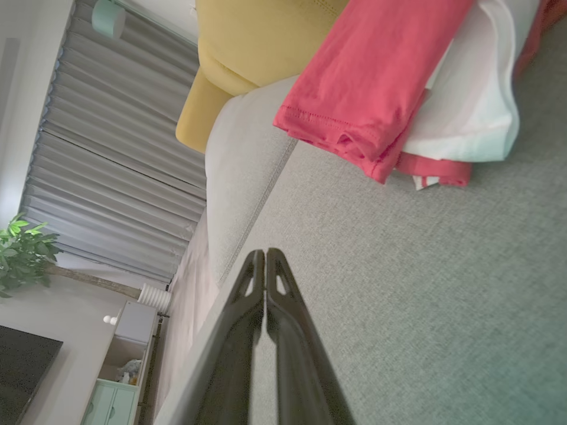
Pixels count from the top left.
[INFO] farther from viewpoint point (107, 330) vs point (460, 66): point (107, 330)
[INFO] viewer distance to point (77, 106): 3.1m
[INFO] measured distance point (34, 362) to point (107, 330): 0.7m
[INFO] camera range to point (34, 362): 2.1m
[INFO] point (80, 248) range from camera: 3.5m
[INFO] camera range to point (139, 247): 3.7m
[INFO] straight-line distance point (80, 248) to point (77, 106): 1.7m
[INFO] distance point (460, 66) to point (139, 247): 4.1m
